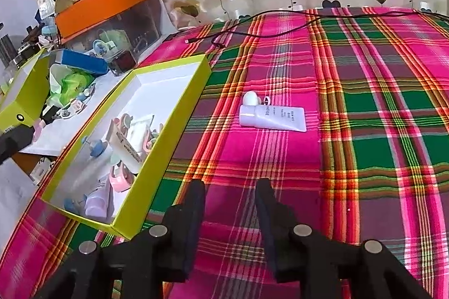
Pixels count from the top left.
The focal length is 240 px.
(1) A person stands in front of the camera, facing it. Which of their hands, right or left, is nearer to the yellow-green box at (71, 172)?
Solution: right
(2) Is a leftward sweep from the image centre the one that risks meeting the yellow-green box at (71, 172)?
Solution: yes
